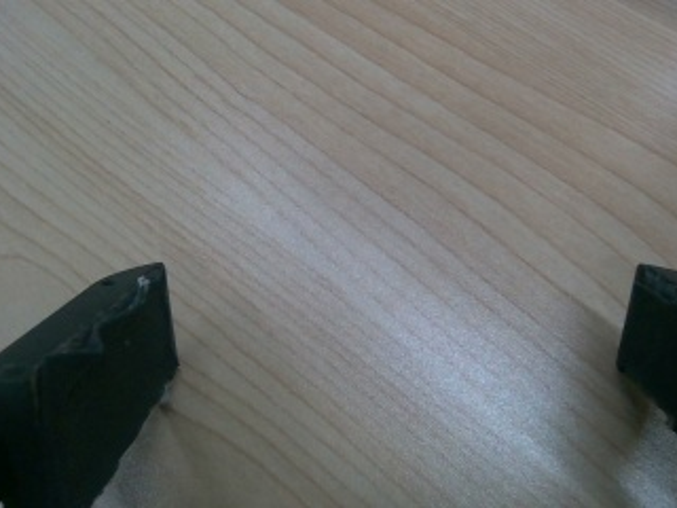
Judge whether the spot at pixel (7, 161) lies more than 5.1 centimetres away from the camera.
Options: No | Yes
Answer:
Yes
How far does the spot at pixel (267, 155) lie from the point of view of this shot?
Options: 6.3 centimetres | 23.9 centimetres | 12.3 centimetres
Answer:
12.3 centimetres
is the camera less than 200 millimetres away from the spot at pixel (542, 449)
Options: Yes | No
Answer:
Yes
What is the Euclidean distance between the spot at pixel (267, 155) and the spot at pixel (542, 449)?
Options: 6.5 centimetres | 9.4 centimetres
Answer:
9.4 centimetres
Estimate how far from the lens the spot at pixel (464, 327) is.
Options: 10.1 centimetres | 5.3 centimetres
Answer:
10.1 centimetres
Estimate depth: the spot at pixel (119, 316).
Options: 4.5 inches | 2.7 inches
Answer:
2.7 inches
